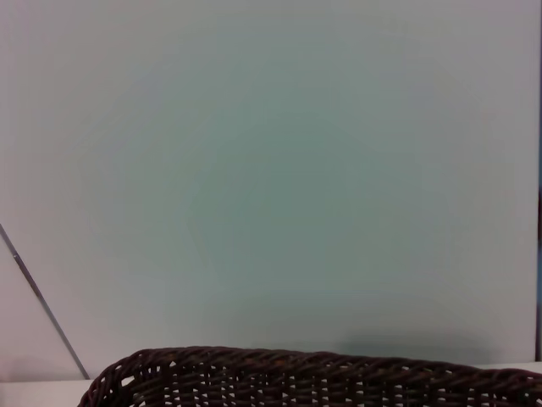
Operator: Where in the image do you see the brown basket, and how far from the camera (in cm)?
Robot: column 322, row 376, 41.0 centimetres
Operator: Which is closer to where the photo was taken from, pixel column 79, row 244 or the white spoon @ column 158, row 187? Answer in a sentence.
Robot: I don't see any white spoon in this image.
